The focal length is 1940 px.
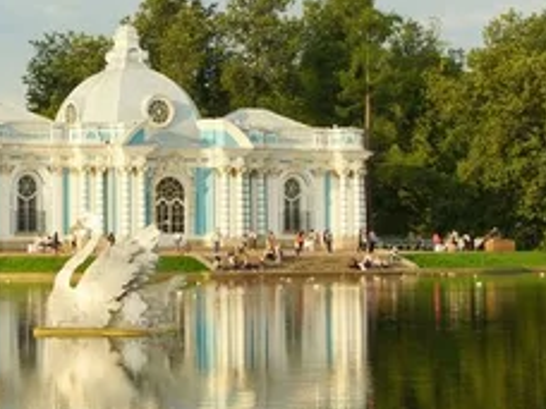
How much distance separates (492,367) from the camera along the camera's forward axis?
3092 centimetres

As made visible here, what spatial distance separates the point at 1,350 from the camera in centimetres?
3434

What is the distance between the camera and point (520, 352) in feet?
111

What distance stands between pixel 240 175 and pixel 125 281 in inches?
1530

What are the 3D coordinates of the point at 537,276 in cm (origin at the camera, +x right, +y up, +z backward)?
(910, -246, -6795)

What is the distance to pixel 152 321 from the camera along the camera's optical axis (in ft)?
125

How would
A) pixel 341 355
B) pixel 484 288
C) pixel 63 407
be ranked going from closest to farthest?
pixel 63 407, pixel 341 355, pixel 484 288

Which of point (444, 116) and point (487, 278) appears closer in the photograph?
point (487, 278)

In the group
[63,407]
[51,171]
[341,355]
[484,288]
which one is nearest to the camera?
[63,407]

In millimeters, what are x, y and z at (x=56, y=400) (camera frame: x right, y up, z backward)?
(-2945, -2670, -26395)

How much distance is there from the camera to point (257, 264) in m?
68.3

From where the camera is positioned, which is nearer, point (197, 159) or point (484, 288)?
point (484, 288)

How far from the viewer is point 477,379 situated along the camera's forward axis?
95.1 ft

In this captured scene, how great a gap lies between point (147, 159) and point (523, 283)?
736 inches

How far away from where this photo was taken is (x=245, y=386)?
91.6ft

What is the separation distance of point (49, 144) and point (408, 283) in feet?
61.8

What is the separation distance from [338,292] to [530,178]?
74.2ft

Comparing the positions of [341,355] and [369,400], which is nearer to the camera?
[369,400]

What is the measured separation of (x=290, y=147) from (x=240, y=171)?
2.88 meters

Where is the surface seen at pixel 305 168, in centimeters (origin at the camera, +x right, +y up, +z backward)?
(129, 144, -7818)

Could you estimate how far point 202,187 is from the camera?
251ft

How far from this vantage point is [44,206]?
7493 cm

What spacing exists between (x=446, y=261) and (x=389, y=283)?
27.3ft
